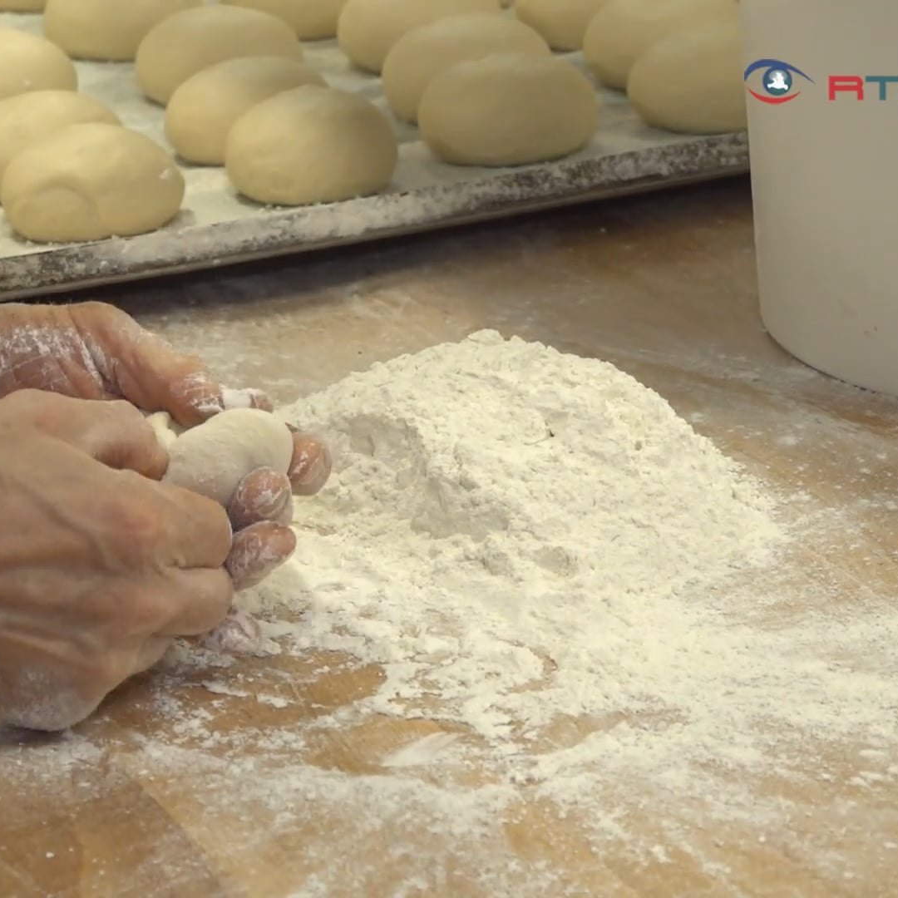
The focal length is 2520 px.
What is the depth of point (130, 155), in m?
1.014
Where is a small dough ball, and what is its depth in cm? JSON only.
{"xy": [91, 185], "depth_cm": 100.4}
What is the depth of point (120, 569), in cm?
70.9
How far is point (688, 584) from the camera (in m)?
0.779
